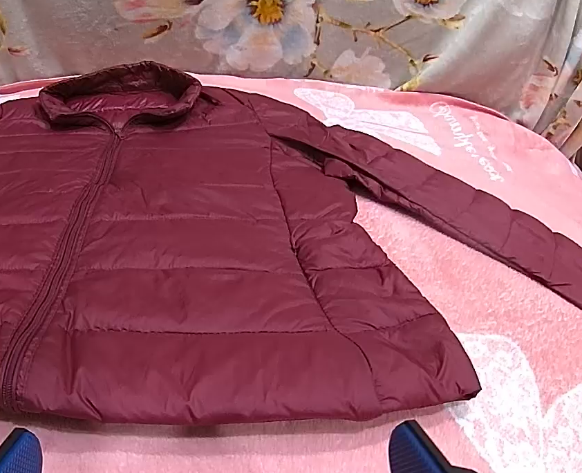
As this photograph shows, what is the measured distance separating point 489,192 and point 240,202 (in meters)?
0.386

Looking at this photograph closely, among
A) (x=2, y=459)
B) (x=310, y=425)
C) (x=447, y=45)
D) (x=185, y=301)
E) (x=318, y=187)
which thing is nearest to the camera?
(x=2, y=459)

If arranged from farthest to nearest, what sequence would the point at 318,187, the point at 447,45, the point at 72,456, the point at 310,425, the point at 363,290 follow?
the point at 447,45
the point at 318,187
the point at 363,290
the point at 310,425
the point at 72,456

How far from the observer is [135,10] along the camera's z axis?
2.015 feet

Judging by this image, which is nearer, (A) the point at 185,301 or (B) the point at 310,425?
(B) the point at 310,425

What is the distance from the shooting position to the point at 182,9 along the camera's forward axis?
637mm

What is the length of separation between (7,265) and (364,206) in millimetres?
337

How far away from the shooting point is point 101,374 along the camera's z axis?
0.187m

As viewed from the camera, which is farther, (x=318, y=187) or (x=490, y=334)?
(x=318, y=187)

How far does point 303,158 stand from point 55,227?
0.288 metres

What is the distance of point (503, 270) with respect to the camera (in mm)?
398

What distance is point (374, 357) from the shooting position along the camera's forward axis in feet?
0.772

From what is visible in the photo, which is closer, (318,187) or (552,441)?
(552,441)

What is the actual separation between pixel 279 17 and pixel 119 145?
0.406 metres

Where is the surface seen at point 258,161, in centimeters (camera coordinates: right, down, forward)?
(-3.4, -8.3, 46.8)

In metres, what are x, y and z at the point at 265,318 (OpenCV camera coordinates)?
(-0.015, 0.049, 0.254)

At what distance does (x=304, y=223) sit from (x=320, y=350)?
0.487 ft

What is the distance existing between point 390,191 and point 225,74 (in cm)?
45.8

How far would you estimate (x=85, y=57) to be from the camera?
2.158 ft

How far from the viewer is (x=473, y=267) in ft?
1.281

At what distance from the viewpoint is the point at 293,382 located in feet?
0.681

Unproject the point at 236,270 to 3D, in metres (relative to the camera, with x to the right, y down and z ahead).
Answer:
(-0.037, 0.023, 0.293)

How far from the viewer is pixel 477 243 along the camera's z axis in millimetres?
422
